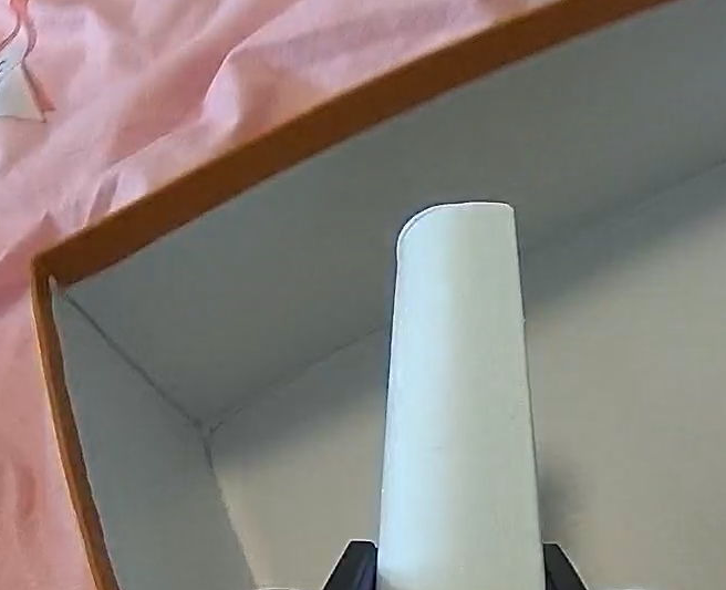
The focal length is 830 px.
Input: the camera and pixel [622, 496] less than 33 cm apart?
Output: yes
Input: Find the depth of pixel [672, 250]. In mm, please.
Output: about 300 mm
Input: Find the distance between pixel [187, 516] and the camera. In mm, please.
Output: about 257 mm
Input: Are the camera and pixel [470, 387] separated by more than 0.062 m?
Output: yes
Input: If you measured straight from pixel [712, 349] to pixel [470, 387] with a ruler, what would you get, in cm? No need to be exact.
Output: about 17 cm
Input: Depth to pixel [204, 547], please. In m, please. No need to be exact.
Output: about 0.26 m
